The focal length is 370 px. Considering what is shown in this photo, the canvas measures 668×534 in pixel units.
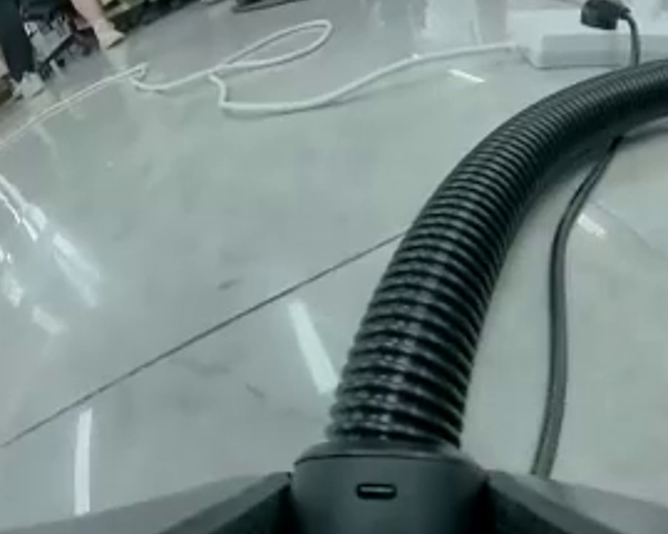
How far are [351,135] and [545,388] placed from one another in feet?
0.748

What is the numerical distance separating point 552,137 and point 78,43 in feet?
9.986

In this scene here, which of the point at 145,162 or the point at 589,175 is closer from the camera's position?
the point at 589,175

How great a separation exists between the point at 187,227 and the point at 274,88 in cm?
22.6

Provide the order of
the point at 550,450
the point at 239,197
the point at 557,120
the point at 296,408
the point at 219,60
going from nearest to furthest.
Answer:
the point at 550,450 < the point at 296,408 < the point at 557,120 < the point at 239,197 < the point at 219,60

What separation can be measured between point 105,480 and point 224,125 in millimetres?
323

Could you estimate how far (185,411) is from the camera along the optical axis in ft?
0.522

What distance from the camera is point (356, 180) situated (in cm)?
24.3

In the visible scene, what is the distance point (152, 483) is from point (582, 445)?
172 mm

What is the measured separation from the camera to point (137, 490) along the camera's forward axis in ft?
0.459

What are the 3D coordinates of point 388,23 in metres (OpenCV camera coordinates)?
(0.073, -0.362, 0.504)

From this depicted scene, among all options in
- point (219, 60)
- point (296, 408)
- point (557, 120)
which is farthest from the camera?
point (219, 60)

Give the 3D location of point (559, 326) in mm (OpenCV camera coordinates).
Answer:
(93, 24, 136)

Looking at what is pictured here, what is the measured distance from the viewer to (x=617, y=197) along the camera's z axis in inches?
6.96

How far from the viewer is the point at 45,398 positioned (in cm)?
19.3

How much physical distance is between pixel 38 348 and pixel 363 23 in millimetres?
590

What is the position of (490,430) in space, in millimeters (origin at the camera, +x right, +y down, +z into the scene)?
(56, 60, 122)

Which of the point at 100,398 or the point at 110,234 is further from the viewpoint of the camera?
the point at 110,234

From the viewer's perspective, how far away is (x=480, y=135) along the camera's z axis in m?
0.243

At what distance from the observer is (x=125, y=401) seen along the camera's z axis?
0.579 ft

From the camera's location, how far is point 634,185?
0.179 metres

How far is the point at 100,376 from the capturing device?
0.629 feet

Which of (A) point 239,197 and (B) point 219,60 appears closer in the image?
(A) point 239,197
